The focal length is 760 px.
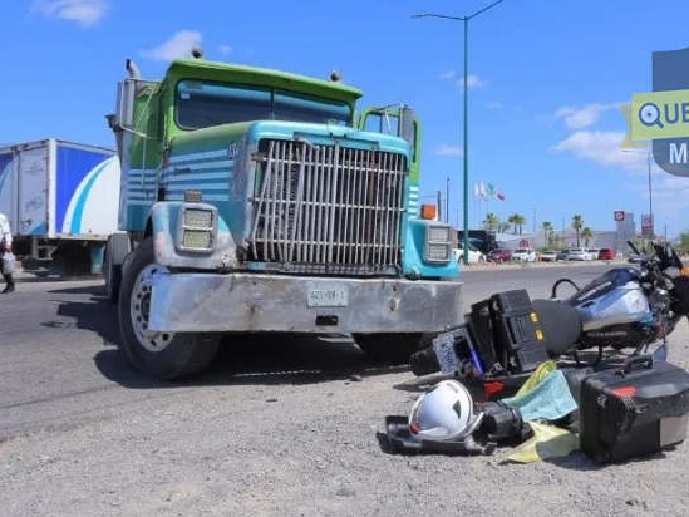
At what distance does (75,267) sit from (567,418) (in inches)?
708

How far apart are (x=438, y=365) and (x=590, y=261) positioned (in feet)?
207

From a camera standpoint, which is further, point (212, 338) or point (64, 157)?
point (64, 157)

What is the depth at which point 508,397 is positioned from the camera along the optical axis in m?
5.15

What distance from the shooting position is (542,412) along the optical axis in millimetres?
4475

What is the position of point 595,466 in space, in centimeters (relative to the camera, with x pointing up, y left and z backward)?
(-106, -128, -385)

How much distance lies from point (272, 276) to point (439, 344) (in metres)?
1.44

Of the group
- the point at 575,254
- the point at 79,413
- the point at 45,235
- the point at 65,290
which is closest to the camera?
the point at 79,413

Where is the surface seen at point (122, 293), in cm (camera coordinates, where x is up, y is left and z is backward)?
(-31, 200, -694)

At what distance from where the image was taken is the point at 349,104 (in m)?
8.25

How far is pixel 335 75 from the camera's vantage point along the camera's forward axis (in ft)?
27.1

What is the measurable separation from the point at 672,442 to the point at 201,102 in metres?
5.37

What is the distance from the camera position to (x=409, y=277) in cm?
687

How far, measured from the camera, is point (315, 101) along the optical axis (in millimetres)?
7974

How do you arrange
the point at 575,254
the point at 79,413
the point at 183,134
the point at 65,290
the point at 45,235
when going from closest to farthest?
the point at 79,413
the point at 183,134
the point at 65,290
the point at 45,235
the point at 575,254

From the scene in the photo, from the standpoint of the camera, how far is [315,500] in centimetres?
360

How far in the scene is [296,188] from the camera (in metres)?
6.30

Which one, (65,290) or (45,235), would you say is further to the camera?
(45,235)

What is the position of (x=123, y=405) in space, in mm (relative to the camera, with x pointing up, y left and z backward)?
(-1126, 1685, -5895)

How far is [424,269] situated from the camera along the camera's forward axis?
22.8ft

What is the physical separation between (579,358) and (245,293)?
2859 millimetres

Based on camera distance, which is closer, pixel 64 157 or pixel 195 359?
pixel 195 359

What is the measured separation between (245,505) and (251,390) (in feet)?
9.08
